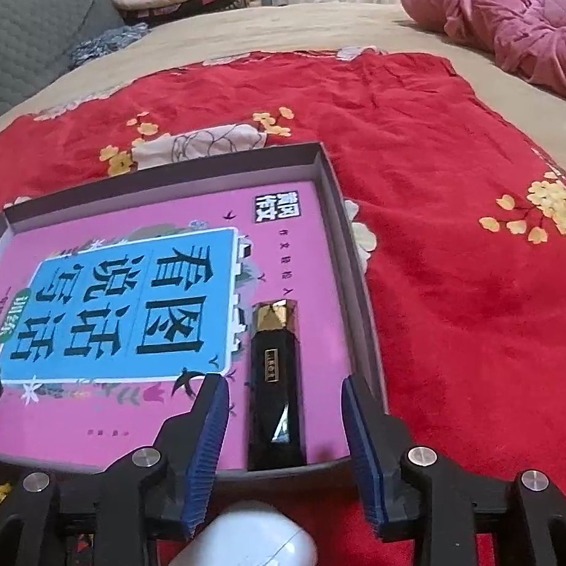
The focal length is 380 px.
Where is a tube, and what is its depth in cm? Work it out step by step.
Position in the image: (275, 388)
Edges: (248, 387), (300, 384)
Size in pixels = sqrt((300 - 248)^2 + (387 - 384)^2) = 52 px
Physical size ≈ 2.1 cm
Depth = focal length * physical size / size in pixels = 380 * 2.1 / 52 = 15.3 cm
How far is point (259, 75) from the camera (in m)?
0.491
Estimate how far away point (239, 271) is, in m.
0.223
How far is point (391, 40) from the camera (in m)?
0.685
